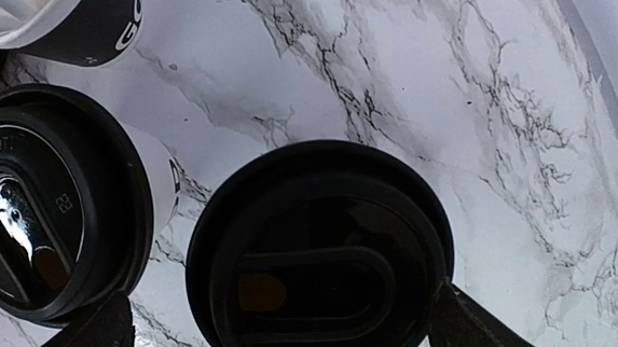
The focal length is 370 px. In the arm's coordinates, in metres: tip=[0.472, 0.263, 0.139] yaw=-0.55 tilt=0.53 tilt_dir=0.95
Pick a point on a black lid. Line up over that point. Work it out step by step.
Black lid: at (320, 260)
Where the gripper would land: (282, 306)
Gap right in the image ≈ 0.010 m
Gap up in the image ≈ 0.014 m
Image right, in the arm's axes = (cos(yaw), sin(yaw)) = (cos(-0.55), sin(-0.55)) = (0.853, -0.523)
Image up, in the arm's axes = (-sin(yaw), cos(yaw)) = (0.523, 0.853)
Move = gap right * image right + gap up * image up = 0.010 * (0.853, -0.523) + 0.014 * (0.523, 0.853) = (0.016, 0.007) m
Goal = tip + move = (0.472, 0.263) + (0.016, 0.007) = (0.488, 0.270) m
Distance to move = sqrt(0.016^2 + 0.007^2) = 0.017 m
Lined up already (within 0.02 m)? 0.017 < 0.02, so yes
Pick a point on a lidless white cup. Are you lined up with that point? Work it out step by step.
Lidless white cup: at (87, 26)
Where the gripper would land: (282, 306)
Gap right in the image ≈ -0.085 m
Gap up in the image ≈ 0.103 m
Image right, in the arm's axes = (cos(yaw), sin(yaw)) = (cos(-0.55), sin(-0.55)) = (0.853, -0.523)
Image up, in the arm's axes = (-sin(yaw), cos(yaw)) = (0.523, 0.853)
Move = gap right * image right + gap up * image up = -0.085 * (0.853, -0.523) + 0.103 * (0.523, 0.853) = (-0.019, 0.132) m
Goal = tip + move = (0.472, 0.263) + (-0.019, 0.132) = (0.453, 0.395) m
Distance to move = sqrt((-0.019)^2 + 0.132^2) = 0.133 m
Lined up (within 0.02 m)? 0.133 >= 0.02, so no
